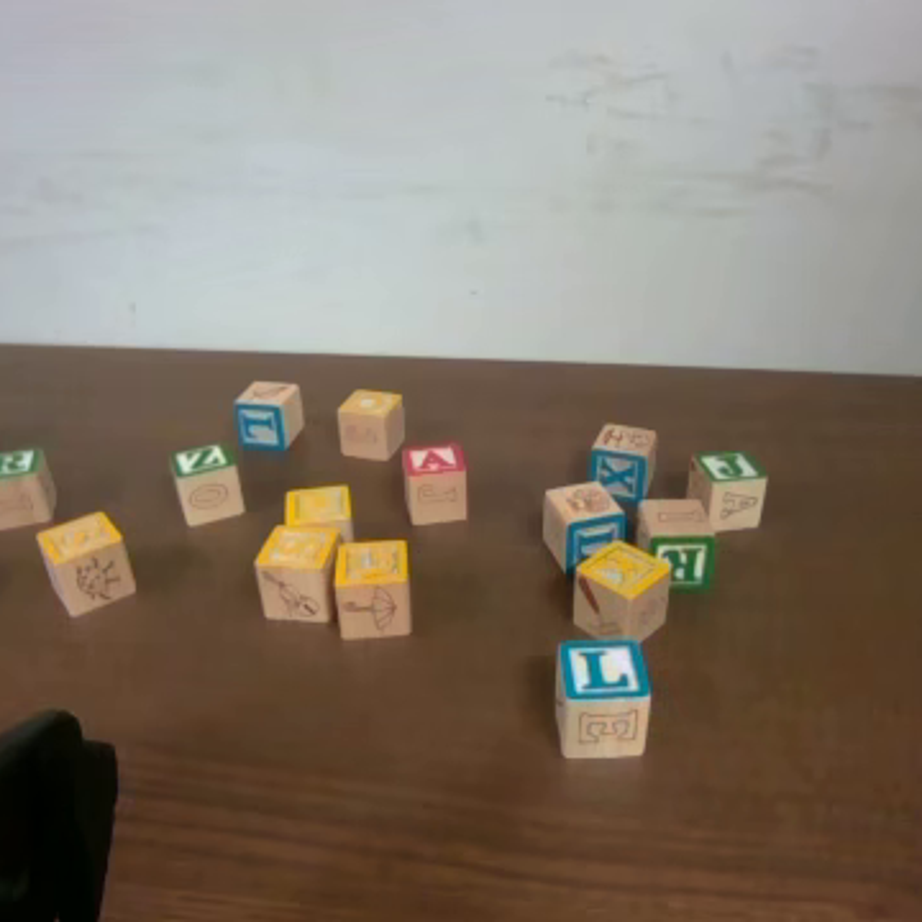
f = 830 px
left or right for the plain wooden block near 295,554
Left

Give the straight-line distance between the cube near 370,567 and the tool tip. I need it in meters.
Approx. 0.271m

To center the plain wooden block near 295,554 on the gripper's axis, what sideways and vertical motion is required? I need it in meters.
Left: 0.090m, down: 0.119m

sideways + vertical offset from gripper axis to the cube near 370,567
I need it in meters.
Left: 0.056m, down: 0.121m

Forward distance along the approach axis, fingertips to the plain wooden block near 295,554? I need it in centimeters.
Approx. 24.4cm

